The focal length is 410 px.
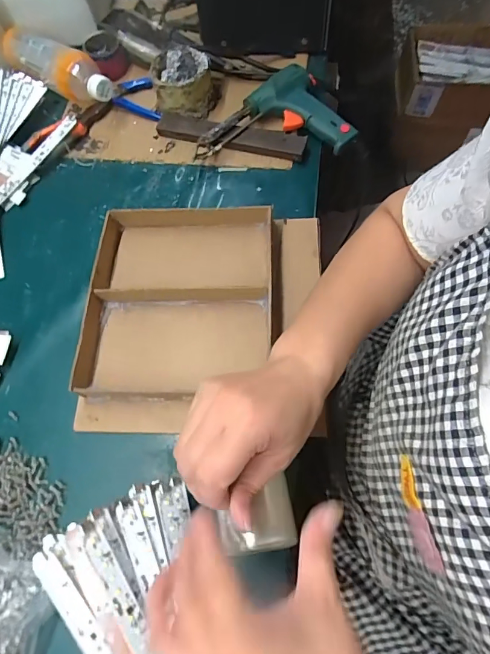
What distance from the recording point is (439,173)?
326 mm

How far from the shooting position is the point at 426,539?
0.916 feet

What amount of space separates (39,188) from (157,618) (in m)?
0.52

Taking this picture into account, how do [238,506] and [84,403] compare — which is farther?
[84,403]

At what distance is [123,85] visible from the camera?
59.4 centimetres

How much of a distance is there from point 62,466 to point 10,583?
0.10m

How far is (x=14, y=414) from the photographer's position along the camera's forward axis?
0.44 meters

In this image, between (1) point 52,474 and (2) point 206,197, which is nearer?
(1) point 52,474

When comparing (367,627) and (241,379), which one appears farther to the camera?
(367,627)

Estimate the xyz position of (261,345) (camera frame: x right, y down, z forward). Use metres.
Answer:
(0.018, 0.019, 0.448)

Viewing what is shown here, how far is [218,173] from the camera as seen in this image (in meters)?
0.54

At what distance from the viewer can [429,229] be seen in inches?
13.09

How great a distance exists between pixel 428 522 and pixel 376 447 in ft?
0.23

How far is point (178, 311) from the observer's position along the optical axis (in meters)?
0.46

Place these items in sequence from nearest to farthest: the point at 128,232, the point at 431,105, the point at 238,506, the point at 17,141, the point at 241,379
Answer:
the point at 238,506 < the point at 241,379 < the point at 128,232 < the point at 17,141 < the point at 431,105

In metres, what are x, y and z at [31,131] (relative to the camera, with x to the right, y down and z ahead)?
(-0.310, -0.283, 0.577)

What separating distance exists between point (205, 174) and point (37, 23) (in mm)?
375

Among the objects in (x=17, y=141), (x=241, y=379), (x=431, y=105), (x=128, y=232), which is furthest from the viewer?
(x=431, y=105)

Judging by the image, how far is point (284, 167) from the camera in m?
0.53

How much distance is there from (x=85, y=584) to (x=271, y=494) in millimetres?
162

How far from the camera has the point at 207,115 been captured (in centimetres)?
57.4

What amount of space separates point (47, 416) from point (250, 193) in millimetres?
353

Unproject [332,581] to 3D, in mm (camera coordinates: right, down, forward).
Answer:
(49, 142, 241)
